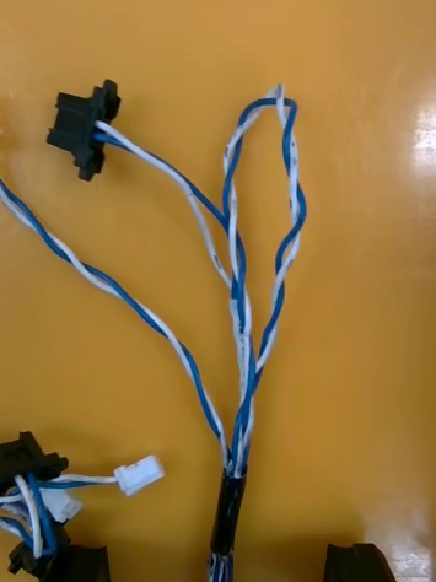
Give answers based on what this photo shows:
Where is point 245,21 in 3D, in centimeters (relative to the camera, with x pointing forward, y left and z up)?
(8.5, -0.5, 4.6)

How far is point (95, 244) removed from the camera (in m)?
0.089

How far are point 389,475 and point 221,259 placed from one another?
2.23 inches

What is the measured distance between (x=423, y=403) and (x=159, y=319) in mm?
55

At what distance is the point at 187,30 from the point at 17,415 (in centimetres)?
7.7

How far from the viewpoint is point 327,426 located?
9.5 cm

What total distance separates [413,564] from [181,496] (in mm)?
53

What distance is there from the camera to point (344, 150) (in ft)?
0.289

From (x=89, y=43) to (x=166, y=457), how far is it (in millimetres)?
77

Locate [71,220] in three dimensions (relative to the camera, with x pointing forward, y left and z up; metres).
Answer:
(0.088, 0.026, 0.013)

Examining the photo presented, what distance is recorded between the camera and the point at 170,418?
9.4 cm

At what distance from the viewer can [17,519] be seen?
0.305 ft

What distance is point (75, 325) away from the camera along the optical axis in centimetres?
9.1

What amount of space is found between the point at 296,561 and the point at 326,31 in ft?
0.340

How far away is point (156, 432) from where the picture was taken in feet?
0.309

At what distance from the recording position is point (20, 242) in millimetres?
88

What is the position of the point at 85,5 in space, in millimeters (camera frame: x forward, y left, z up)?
(83, 22, 47)

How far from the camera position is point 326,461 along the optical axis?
0.097 meters
